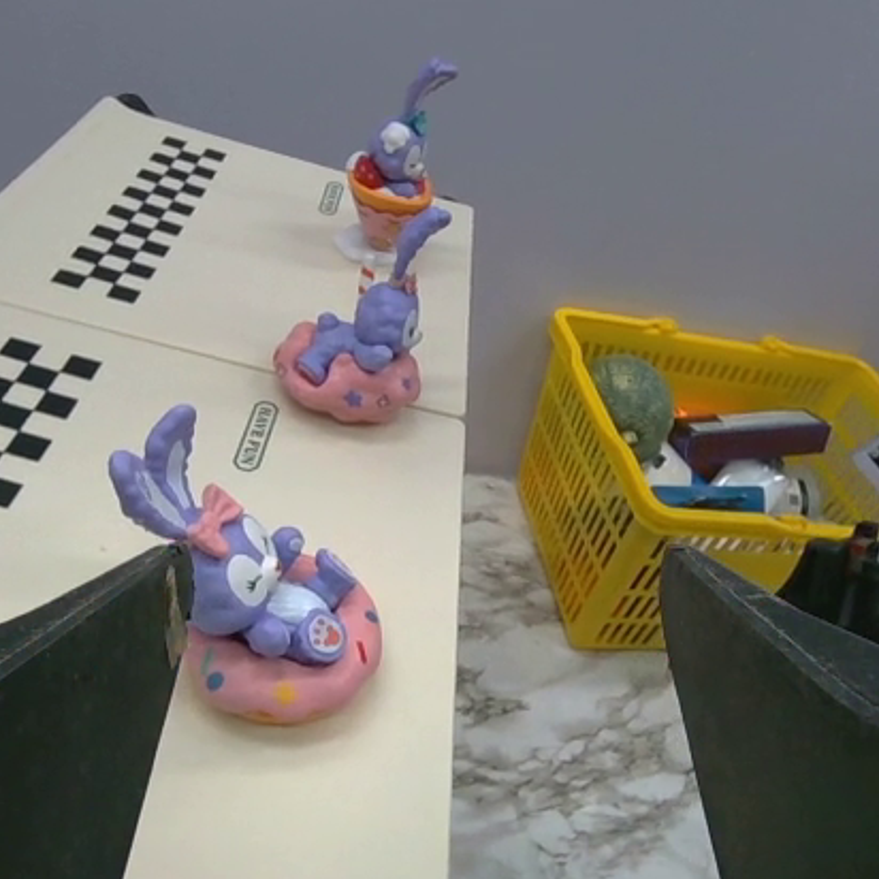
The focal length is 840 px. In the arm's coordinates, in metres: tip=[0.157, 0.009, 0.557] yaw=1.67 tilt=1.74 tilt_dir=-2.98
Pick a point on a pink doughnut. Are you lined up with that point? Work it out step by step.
Pink doughnut: pixel (278, 692)
Spot straight below the gripper: (301, 867)
Gap right in the picture ≈ -0.016 m
Gap up in the picture ≈ 0.041 m
Picture right, in the arm's axes = (cos(yaw), sin(yaw)) = (cos(1.67), sin(1.67)) = (-0.099, 0.995)
Picture up, in the arm's axes = (-sin(yaw), cos(yaw)) = (-0.995, -0.099)
Move = gap right * picture right + gap up * picture up = -0.016 * (-0.099, 0.995) + 0.041 * (-0.995, -0.099) = (-0.039, -0.020) m
Goal = tip + move = (0.157, 0.009) + (-0.039, -0.020) = (0.118, -0.011) m
Length of the move = sqrt((-0.039)^2 + (-0.020)^2) = 0.044 m
Lined up (within 0.02 m)? 0.044 >= 0.02, so no
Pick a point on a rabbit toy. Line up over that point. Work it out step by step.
Rabbit toy: pixel (284, 617)
Spot straight below the gripper: (301, 867)
Gap right in the picture ≈ -0.019 m
Gap up in the picture ≈ 0.058 m
Picture right, in the arm's axes = (cos(yaw), sin(yaw)) = (cos(1.67), sin(1.67)) = (-0.099, 0.995)
Picture up, in the arm's axes = (-sin(yaw), cos(yaw)) = (-0.995, -0.099)
Move = gap right * picture right + gap up * picture up = -0.019 * (-0.099, 0.995) + 0.058 * (-0.995, -0.099) = (-0.056, -0.025) m
Goal = tip + move = (0.157, 0.009) + (-0.056, -0.025) = (0.101, -0.016) m
Length of the move = sqrt((-0.056)^2 + (-0.025)^2) = 0.061 m
Lined up to begin with (within 0.02 m)? 0.061 >= 0.02, so no
